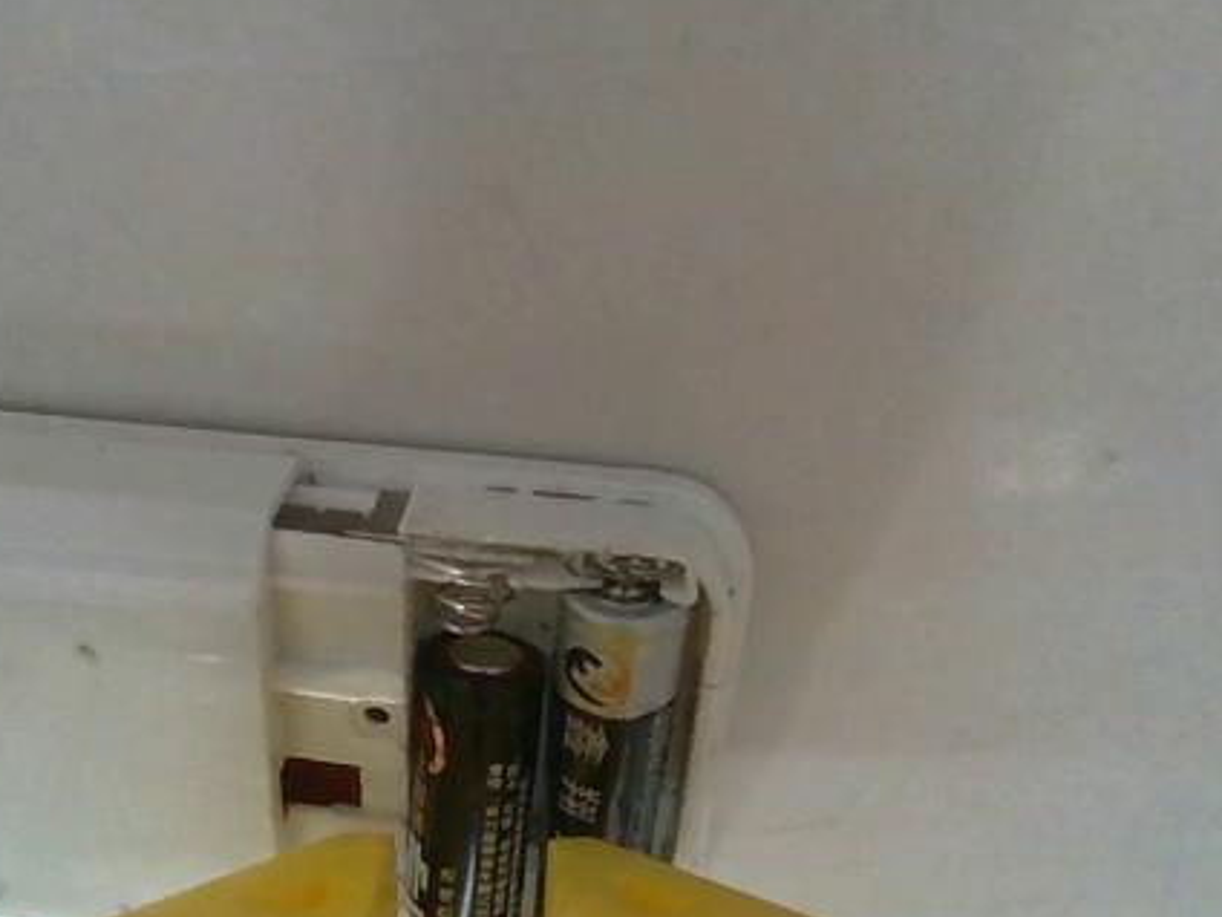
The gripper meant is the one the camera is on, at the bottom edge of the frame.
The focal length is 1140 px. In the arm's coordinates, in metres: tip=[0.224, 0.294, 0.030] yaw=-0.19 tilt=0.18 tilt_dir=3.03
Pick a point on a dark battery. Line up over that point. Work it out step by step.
Dark battery: pixel (479, 684)
Going straight down, the gripper lands at: (474, 889)
Gap right in the picture ≈ 0.000 m
Gap up in the picture ≈ 0.021 m
Picture right, in the arm's axes = (cos(yaw), sin(yaw)) = (cos(-0.19), sin(-0.19)) = (0.982, -0.189)
Picture up, in the arm's axes = (-sin(yaw), cos(yaw)) = (0.189, 0.982)
Move = gap right * picture right + gap up * picture up = 0.000 * (0.982, -0.189) + 0.021 * (0.189, 0.982) = (0.004, 0.021) m
Target = tip + move = (0.224, 0.294) + (0.004, 0.021) = (0.228, 0.315) m
Distance to move = sqrt(0.004^2 + 0.021^2) = 0.021 m
Lined up already (within 0.02 m)? 0.021 >= 0.02, so no
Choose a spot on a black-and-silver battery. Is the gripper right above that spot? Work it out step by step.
Black-and-silver battery: pixel (621, 644)
Going straight down, the gripper lands at: (474, 889)
Gap right in the picture ≈ 0.010 m
Gap up in the picture ≈ 0.025 m
Picture right, in the arm's axes = (cos(yaw), sin(yaw)) = (cos(-0.19), sin(-0.19)) = (0.982, -0.189)
Picture up, in the arm's axes = (-sin(yaw), cos(yaw)) = (0.189, 0.982)
Move = gap right * picture right + gap up * picture up = 0.010 * (0.982, -0.189) + 0.025 * (0.189, 0.982) = (0.015, 0.023) m
Target = tip + move = (0.224, 0.294) + (0.015, 0.023) = (0.239, 0.317) m
Distance to move = sqrt(0.015^2 + 0.023^2) = 0.027 m
Lined up (within 0.02 m)? 0.027 >= 0.02, so no
